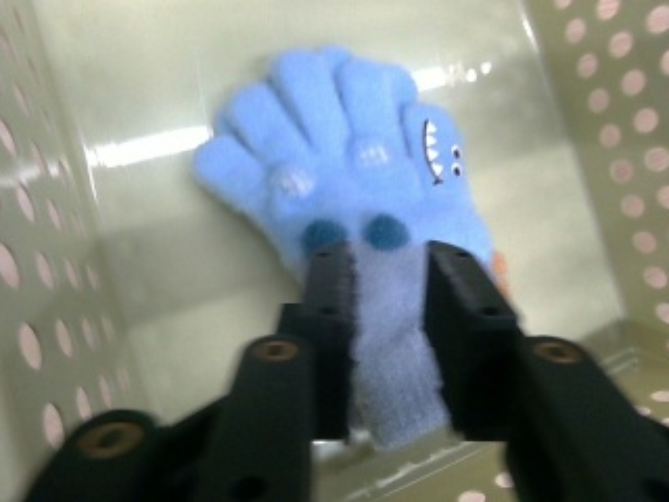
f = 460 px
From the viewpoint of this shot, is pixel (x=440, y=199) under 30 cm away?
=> yes
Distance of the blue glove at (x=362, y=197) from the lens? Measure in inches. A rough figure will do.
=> Around 6 in.
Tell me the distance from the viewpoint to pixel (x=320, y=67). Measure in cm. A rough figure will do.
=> About 16 cm.
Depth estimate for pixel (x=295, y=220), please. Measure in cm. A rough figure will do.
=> The camera is 14 cm from pixel (x=295, y=220).
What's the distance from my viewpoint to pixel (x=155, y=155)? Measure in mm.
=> Its depth is about 161 mm.
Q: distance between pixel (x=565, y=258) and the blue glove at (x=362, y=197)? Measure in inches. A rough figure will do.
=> approx 4 in
